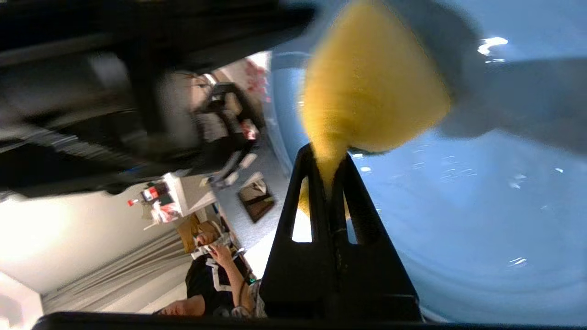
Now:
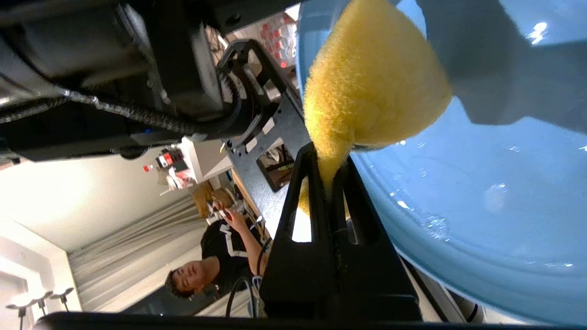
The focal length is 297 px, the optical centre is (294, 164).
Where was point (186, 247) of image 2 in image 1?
[170, 284]
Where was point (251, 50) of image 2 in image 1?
[230, 93]
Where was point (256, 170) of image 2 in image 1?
[237, 203]
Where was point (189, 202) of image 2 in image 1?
[173, 236]
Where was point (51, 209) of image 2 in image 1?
[26, 248]
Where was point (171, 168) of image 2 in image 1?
[156, 202]
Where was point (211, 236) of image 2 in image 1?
[195, 273]
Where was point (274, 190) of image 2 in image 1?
[254, 222]
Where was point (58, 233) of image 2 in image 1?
[32, 273]
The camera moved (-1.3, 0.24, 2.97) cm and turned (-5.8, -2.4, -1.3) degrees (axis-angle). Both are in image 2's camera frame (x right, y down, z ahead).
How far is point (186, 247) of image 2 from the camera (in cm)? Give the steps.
Match in image 1: (170, 284)
Lens distortion: small
With the camera's turn undone = (170, 284) rotated by (5.8, 2.4, 1.3) degrees = (186, 246)
Shift in y = 246 − 247 = -1 px, too small to triangulate
Estimated depth ≈ 358.0 cm
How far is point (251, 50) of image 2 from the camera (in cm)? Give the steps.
Match in image 1: (230, 93)
Lens distortion: small
With the camera's turn undone = (230, 93) rotated by (5.8, 2.4, 1.3) degrees = (243, 60)
Shift in y = 60 − 50 = 10 px
Pixels from centre = 60 − 164 = -104 px
Depth = (focal length × move down − pixels from centre × move ahead) ÷ shift = (297 × 0.24 − (-104) × 2.97) ÷ 10 = (71.28 − (-308.88)) ÷ 10 = 380.16 ÷ 10 = 38.0 cm
